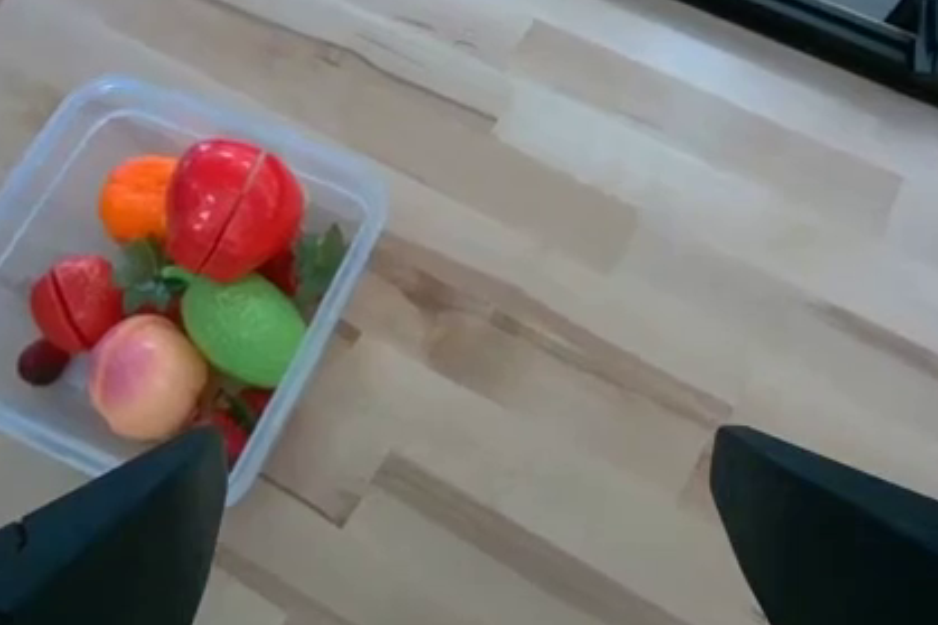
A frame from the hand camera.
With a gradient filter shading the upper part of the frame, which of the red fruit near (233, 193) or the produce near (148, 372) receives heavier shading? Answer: The red fruit.
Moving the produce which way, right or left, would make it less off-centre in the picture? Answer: Right.
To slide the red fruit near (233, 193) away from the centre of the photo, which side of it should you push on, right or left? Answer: Right.
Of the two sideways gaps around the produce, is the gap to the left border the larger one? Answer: No.
